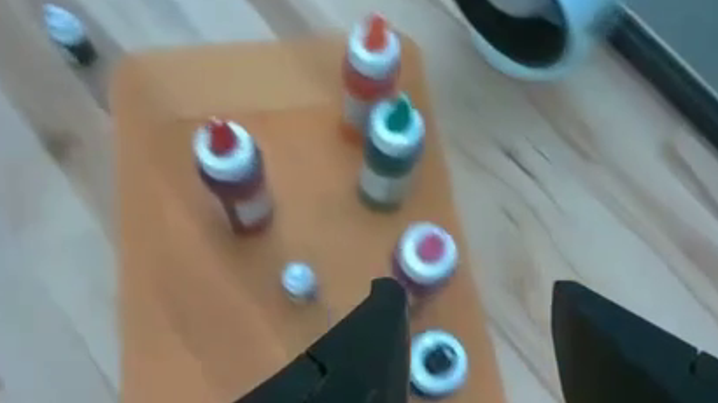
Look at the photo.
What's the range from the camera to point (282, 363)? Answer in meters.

0.356 m.

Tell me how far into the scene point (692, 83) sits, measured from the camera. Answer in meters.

0.439 m.

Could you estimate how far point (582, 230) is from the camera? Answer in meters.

0.401 m.

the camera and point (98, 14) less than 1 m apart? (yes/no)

Yes.

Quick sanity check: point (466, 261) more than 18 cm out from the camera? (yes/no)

Yes.

